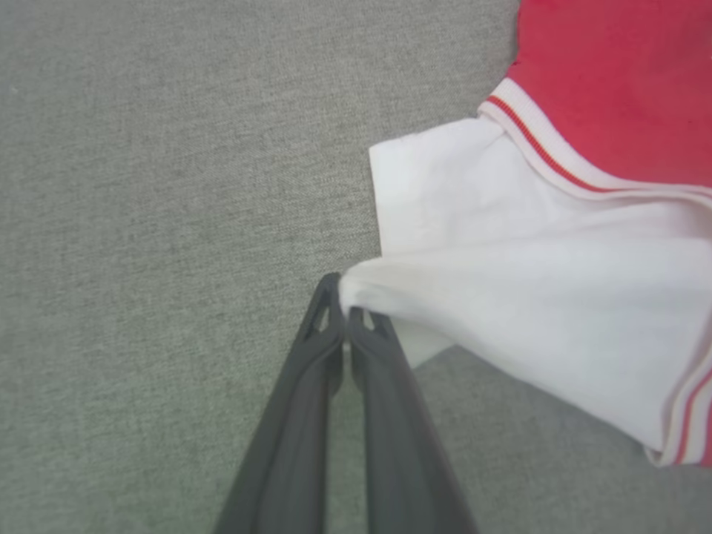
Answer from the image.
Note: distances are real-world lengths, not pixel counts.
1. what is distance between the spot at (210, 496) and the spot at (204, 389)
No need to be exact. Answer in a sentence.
The spot at (204, 389) lies at a distance from the spot at (210, 496) of about 0.03 metres.
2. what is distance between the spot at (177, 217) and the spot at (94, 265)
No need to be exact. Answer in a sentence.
The spot at (94, 265) lies at a distance from the spot at (177, 217) of about 0.03 metres.
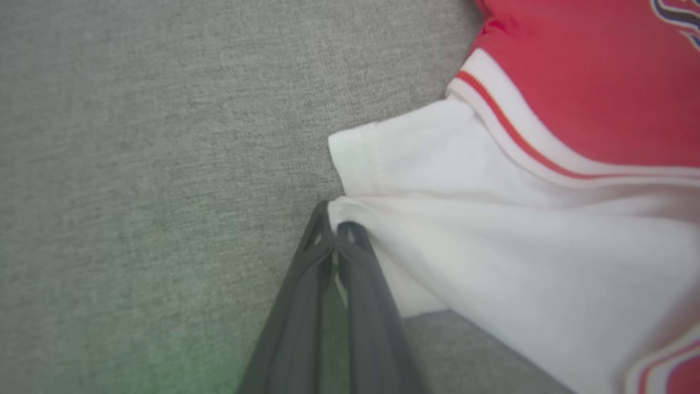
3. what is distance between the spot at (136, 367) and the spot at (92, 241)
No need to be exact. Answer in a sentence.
The spot at (92, 241) lies at a distance from the spot at (136, 367) of about 0.04 metres.
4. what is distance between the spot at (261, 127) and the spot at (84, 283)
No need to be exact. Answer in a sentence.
The spot at (84, 283) lies at a distance from the spot at (261, 127) of about 0.08 metres.
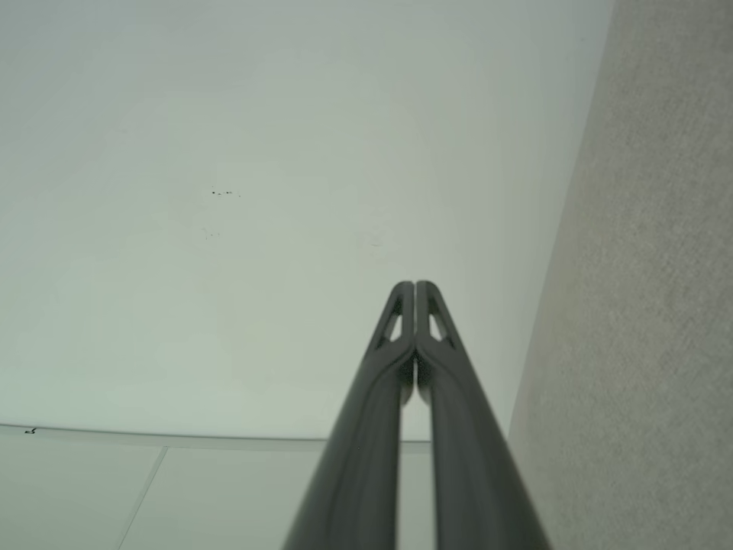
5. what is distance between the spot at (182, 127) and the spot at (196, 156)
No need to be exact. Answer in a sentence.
The spot at (196, 156) lies at a distance from the spot at (182, 127) of about 0.04 metres.
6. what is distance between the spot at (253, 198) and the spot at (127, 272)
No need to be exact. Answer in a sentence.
The spot at (127, 272) lies at a distance from the spot at (253, 198) of about 0.24 metres.
